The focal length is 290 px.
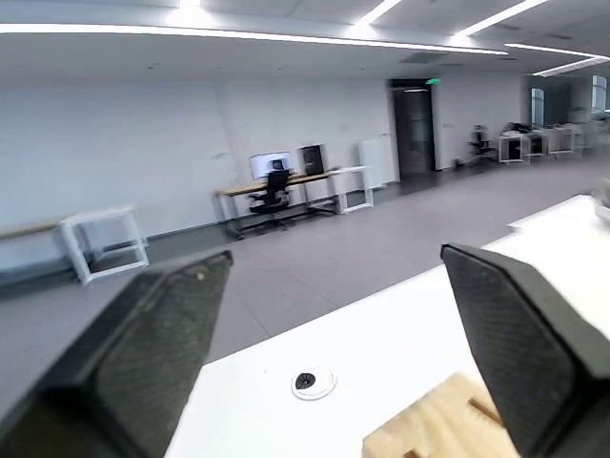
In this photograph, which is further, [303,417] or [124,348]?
[303,417]

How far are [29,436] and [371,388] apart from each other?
0.342 metres

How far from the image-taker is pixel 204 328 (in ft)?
0.258

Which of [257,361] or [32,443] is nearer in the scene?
[32,443]

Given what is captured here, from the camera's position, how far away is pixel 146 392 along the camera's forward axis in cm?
5.7

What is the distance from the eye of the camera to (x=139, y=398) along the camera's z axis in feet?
0.183

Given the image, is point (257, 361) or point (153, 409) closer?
point (153, 409)

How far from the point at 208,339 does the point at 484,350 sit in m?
0.075

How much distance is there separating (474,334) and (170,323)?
0.262 feet

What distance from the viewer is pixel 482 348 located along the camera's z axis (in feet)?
0.253

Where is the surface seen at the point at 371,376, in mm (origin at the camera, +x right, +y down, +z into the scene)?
(71, 159, 352)

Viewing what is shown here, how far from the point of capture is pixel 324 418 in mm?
305

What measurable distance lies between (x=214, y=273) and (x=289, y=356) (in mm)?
340

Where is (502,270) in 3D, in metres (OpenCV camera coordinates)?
(0.045, 0.006, 0.068)

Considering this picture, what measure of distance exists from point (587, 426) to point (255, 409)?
1.096 ft

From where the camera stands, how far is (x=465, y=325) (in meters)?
0.087

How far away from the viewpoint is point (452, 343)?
14.96 inches

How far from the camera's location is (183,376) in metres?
0.069

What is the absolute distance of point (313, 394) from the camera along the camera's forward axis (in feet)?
1.095

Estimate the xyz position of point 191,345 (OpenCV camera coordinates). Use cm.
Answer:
(-3.0, 2.5, 7.2)

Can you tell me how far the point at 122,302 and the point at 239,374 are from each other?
1.157 ft
